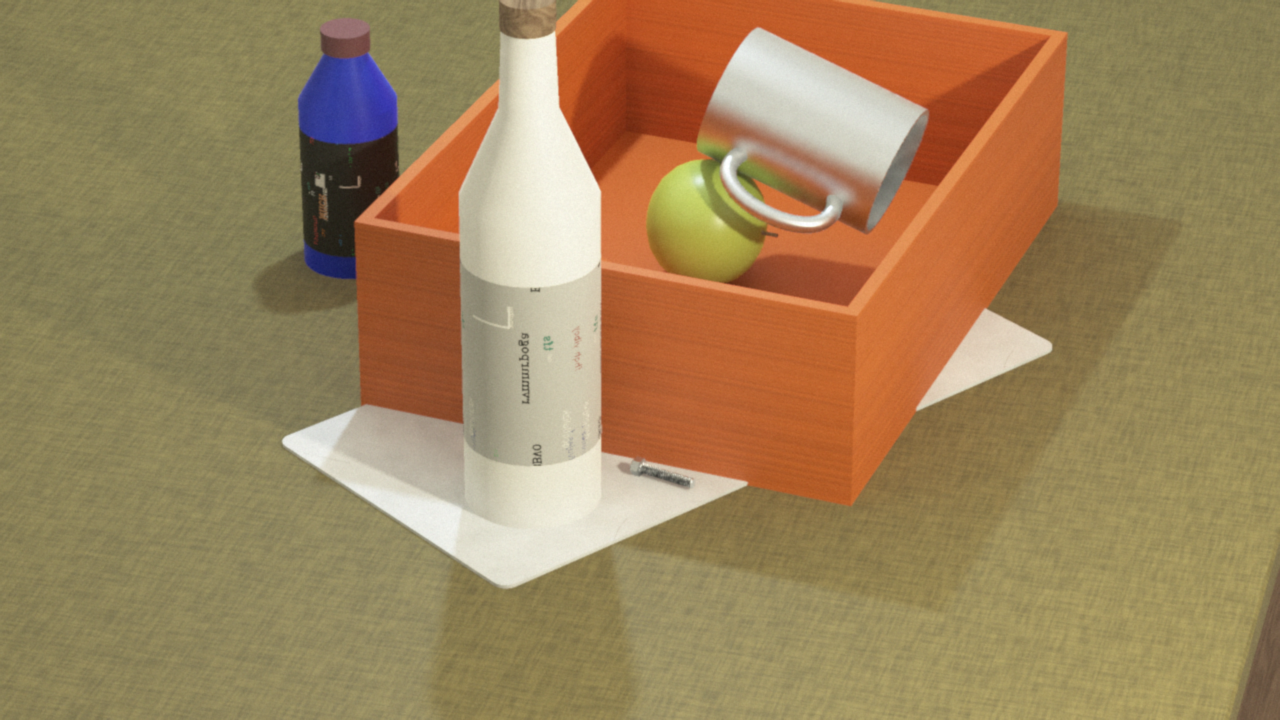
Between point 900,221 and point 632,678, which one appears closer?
point 632,678

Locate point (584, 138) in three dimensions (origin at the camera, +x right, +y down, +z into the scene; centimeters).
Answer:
(-3.5, -14.1, 261.2)

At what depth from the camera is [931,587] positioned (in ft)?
7.21

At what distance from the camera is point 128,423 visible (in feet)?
7.71

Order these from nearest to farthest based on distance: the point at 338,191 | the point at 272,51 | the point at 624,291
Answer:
the point at 624,291
the point at 338,191
the point at 272,51

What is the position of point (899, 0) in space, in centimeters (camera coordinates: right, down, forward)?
(18.2, -25.3, 287.7)

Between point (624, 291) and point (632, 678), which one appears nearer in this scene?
point (632, 678)

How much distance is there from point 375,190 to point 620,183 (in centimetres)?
19.9

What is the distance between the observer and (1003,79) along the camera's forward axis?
2.56m

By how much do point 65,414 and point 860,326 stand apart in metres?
0.47

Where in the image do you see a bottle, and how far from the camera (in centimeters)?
(530, 296), 217.6 centimeters

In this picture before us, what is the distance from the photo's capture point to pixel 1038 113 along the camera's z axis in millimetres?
2508

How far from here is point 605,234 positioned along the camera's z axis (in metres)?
2.55

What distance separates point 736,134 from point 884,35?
192mm

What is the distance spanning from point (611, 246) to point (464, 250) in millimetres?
360

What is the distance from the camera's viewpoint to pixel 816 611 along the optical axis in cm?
217.7

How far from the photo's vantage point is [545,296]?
2.18m

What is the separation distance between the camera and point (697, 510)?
7.439ft
